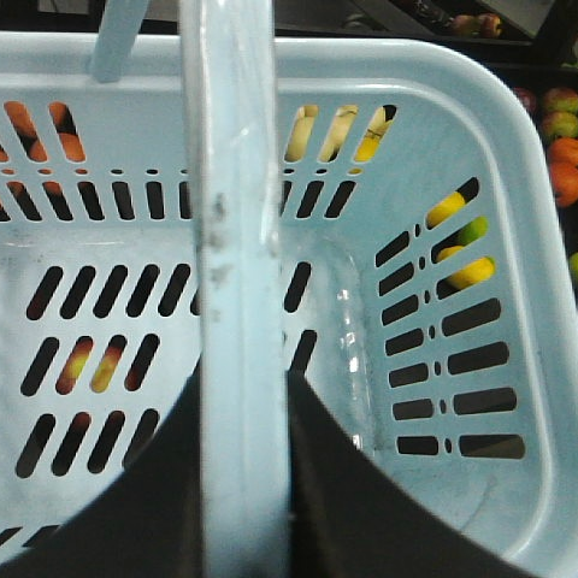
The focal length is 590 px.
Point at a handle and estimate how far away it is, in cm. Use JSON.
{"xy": [236, 241], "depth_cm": 9.0}
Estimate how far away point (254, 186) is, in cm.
9.1
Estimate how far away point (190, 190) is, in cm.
9.2
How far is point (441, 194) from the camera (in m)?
0.27
